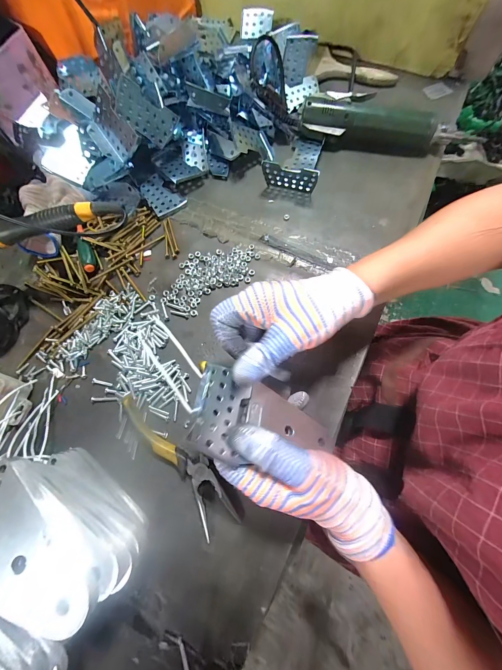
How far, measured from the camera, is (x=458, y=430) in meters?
0.201

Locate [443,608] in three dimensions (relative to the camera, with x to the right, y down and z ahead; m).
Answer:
(0.133, 0.189, 0.180)

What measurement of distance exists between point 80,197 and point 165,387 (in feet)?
0.897

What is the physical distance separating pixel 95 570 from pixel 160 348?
0.185 m

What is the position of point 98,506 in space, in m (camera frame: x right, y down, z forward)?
(-0.114, 0.128, 0.195)

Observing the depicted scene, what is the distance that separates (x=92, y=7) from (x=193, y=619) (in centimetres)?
69.0

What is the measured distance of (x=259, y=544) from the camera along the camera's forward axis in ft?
0.783

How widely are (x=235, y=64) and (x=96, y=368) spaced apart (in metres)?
0.440

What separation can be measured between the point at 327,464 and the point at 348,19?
2.158 feet

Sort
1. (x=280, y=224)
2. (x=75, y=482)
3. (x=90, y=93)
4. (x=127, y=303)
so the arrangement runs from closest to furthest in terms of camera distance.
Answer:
(x=75, y=482)
(x=127, y=303)
(x=280, y=224)
(x=90, y=93)

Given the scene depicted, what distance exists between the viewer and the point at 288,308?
0.201m

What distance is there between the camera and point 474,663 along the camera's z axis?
166 millimetres

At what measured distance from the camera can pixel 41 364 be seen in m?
0.294

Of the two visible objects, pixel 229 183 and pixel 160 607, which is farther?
pixel 229 183

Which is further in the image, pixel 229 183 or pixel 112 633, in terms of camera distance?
pixel 229 183

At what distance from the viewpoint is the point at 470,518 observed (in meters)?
0.162

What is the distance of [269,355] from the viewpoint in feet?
0.660

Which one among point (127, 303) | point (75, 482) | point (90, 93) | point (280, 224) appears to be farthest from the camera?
point (90, 93)

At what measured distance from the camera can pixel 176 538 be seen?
9.45 inches

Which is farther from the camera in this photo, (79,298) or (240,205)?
(240,205)

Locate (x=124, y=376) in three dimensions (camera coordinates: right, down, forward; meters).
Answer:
(-0.136, 0.045, 0.282)

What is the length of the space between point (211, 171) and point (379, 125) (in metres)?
0.241

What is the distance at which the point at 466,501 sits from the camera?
0.167 metres
